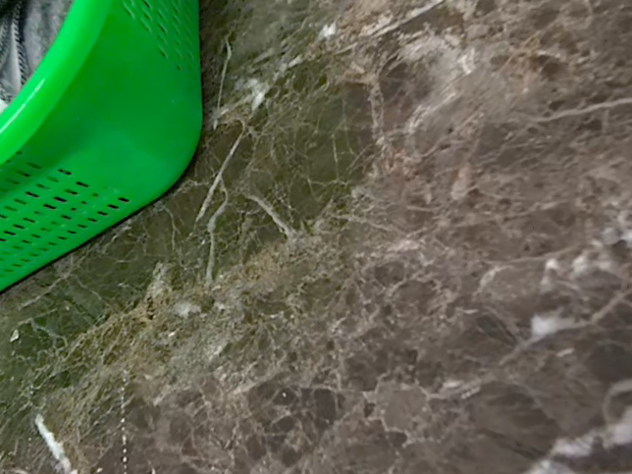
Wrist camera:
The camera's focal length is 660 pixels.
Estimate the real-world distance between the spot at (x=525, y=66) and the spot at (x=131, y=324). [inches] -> about 7.7 inches
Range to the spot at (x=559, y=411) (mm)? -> about 184 millimetres
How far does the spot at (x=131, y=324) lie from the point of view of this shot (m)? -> about 0.301 metres
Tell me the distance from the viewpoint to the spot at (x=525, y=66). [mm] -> about 233 millimetres
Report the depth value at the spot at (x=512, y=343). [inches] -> about 7.8 inches
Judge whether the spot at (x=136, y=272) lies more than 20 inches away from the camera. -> no
